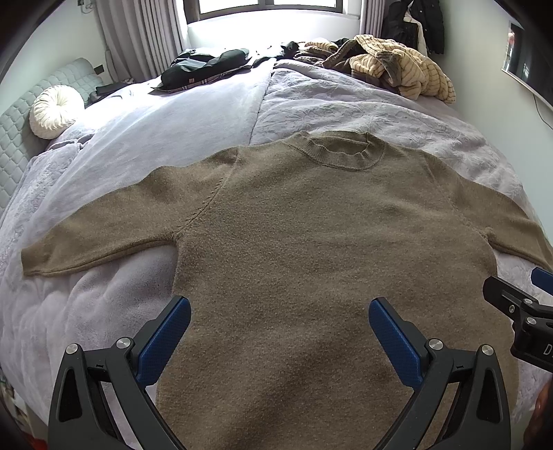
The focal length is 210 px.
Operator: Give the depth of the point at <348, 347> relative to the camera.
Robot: 0.158 metres
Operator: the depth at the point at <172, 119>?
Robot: 0.388 metres
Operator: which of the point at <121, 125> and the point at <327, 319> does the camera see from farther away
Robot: the point at <121, 125>
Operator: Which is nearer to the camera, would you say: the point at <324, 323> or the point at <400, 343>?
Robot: the point at <400, 343>
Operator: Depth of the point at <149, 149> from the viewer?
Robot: 0.333 metres
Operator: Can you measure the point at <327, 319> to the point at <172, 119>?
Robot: 0.487 metres
